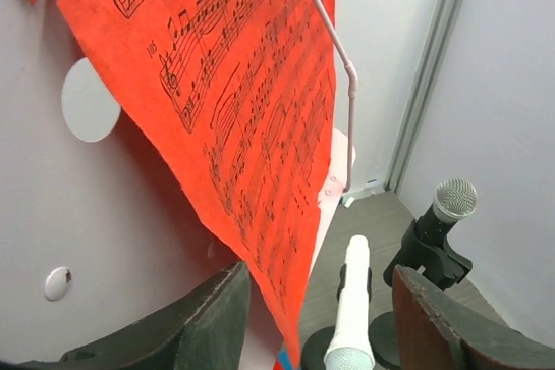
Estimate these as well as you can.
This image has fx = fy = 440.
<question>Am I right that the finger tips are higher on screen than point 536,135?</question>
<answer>No.</answer>
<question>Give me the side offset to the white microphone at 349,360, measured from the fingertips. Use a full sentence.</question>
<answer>Lining my fingers up with the white microphone at 349,360 takes a sideways move of 2.6 cm to the right.</answer>
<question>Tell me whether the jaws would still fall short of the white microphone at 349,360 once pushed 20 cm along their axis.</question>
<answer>No</answer>
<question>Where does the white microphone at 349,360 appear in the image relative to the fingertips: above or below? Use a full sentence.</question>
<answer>The white microphone at 349,360 appears below the fingertips in the image.</answer>
